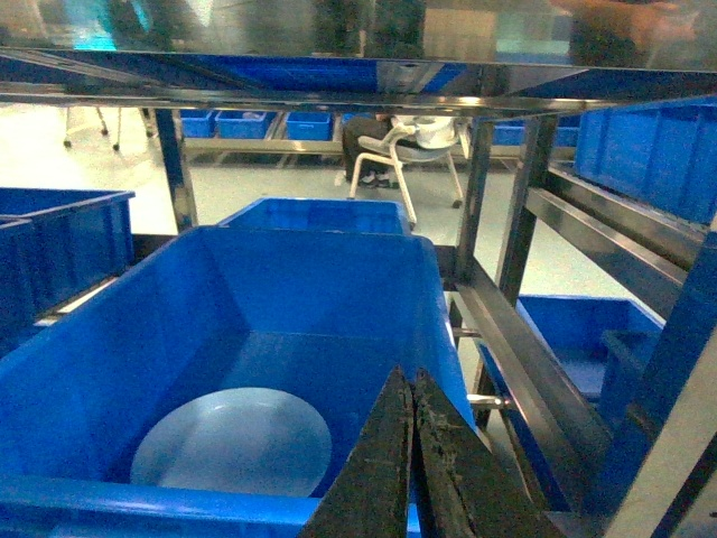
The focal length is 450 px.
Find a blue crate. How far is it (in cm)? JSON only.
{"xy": [272, 213], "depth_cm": 104.6}
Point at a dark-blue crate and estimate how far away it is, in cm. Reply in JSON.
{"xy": [81, 240], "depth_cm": 88.6}
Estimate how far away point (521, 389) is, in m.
0.614
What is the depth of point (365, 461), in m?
0.070
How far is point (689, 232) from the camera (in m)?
0.568
